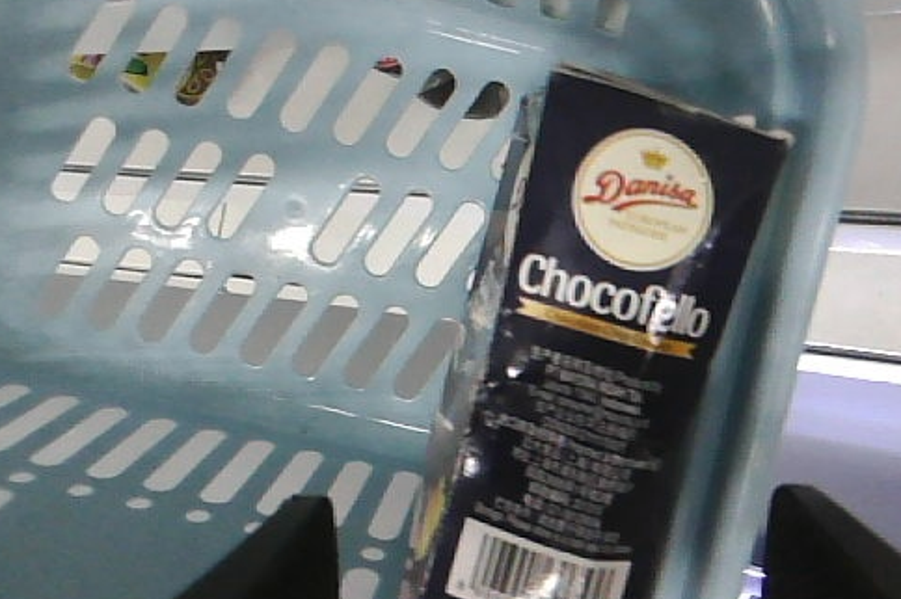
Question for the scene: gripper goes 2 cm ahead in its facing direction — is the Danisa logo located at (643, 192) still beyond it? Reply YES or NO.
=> YES
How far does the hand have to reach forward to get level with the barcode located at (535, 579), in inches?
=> 1 in
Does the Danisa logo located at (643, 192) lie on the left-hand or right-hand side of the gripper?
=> right
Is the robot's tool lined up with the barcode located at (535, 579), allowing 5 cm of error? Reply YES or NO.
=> YES
